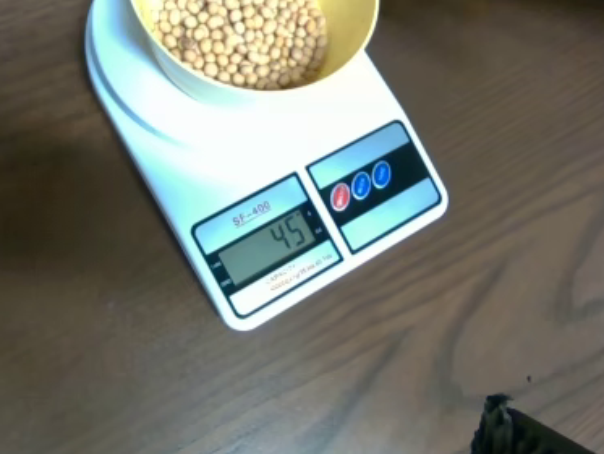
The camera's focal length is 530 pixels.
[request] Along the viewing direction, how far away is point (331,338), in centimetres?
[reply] 29.6
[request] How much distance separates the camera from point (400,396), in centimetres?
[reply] 29.9
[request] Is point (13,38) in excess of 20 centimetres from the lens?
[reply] yep
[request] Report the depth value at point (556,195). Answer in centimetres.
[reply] 36.2
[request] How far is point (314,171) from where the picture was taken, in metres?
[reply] 0.295
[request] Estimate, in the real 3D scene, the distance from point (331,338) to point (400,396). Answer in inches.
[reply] 2.0
